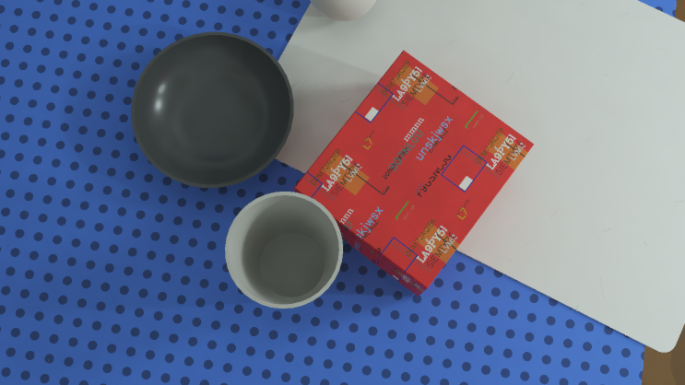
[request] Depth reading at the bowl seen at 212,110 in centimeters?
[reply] 78.6
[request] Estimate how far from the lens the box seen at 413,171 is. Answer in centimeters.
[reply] 69.4
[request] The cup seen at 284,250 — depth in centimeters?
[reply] 76.5
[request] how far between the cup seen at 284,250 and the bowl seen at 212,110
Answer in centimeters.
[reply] 14.3
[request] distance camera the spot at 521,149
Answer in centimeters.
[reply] 69.8
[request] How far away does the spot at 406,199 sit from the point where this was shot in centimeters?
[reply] 69.0
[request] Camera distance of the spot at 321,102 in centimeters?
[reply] 79.2
